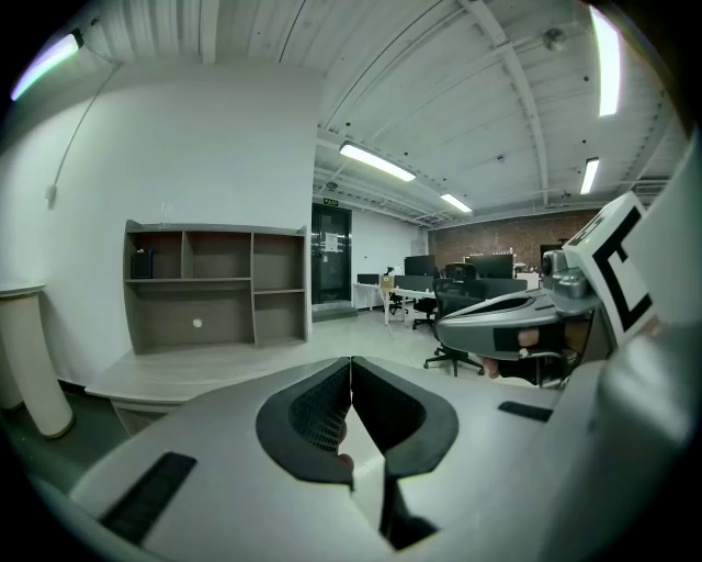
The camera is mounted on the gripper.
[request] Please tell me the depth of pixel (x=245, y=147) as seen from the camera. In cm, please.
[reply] 69.6 centimetres
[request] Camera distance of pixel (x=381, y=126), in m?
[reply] 1.598 metres
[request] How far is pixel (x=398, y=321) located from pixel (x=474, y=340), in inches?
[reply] 139.1 inches
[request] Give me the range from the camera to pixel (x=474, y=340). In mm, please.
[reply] 107 millimetres
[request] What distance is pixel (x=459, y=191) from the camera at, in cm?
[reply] 311.4 centimetres
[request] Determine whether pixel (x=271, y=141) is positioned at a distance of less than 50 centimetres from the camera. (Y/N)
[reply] N
